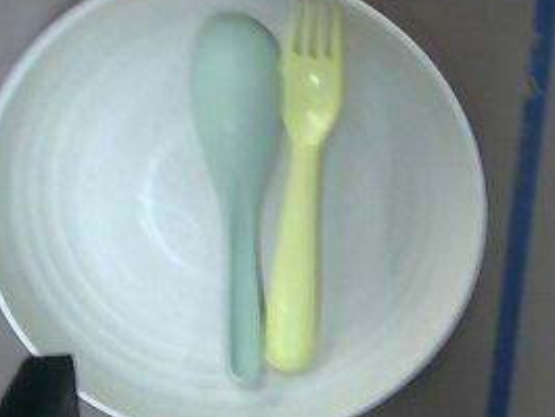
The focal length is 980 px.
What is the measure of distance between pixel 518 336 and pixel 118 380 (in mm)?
175

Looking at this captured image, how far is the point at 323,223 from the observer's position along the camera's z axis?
1.363 ft

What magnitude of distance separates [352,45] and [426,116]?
0.138 feet

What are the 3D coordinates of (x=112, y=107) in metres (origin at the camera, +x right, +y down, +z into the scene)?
(-0.066, -0.040, 0.388)

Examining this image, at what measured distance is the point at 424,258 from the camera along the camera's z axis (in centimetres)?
42.0

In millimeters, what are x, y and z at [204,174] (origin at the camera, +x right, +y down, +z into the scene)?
(-30, -14, 403)

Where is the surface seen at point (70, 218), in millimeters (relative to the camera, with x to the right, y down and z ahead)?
(-84, 4, 403)

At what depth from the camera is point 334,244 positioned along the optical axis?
16.51 inches

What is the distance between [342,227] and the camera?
0.42 m

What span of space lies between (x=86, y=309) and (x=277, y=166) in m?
0.10

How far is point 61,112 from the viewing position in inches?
15.10

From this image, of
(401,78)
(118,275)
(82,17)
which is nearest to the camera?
(82,17)

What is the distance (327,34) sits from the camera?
0.38 meters

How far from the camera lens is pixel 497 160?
1.332 feet

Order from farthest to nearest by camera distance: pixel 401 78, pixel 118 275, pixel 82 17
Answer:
pixel 118 275, pixel 401 78, pixel 82 17

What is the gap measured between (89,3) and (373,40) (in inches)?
4.32

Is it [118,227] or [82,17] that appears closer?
[82,17]

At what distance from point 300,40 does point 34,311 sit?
0.15m

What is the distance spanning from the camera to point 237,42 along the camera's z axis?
0.38 metres

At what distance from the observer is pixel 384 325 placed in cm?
42.9

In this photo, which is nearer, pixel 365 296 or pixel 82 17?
pixel 82 17

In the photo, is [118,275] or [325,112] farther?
[118,275]

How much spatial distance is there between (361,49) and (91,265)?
0.14m
